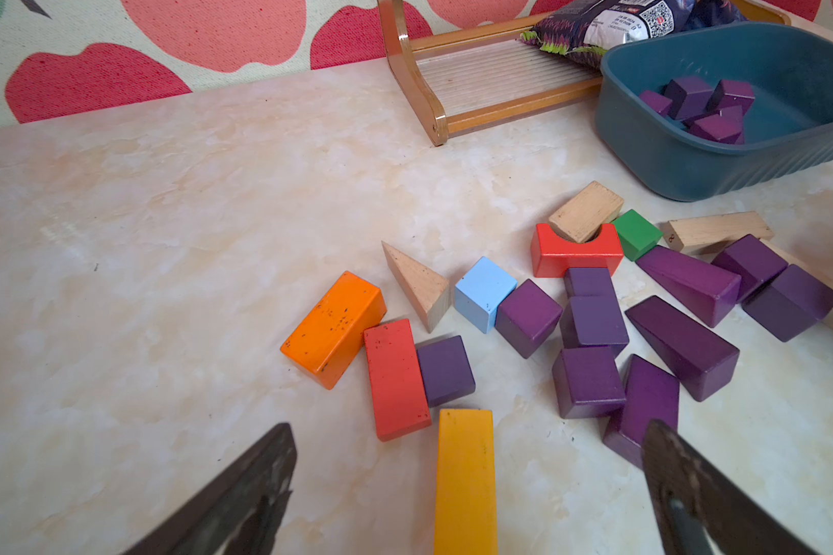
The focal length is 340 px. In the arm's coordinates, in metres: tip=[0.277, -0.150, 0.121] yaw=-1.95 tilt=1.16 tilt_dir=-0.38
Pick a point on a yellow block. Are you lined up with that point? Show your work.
Yellow block: pixel (466, 499)
Where the gripper would land if lowered vertically: (464, 482)
Error right in the image ≈ 0.001 m
Error up in the image ≈ -0.006 m
Image right, in the arm's axes = (cos(yaw), sin(yaw)) = (cos(-1.95), sin(-1.95)) = (-0.370, -0.929)
Image up, in the arm's axes = (-sin(yaw), cos(yaw)) = (0.929, -0.370)
Move = error right · image right + error up · image up = 0.001 · (-0.370, -0.929) + (-0.006) · (0.929, -0.370) = (-0.006, 0.001) m
New position = tip + move = (0.277, -0.150) + (-0.006, 0.001) = (0.271, -0.149) m
Distance to move = √((-0.006)² + 0.001²) = 0.006 m
Lined up (within 0.02 m)? 0.006 < 0.02, so yes
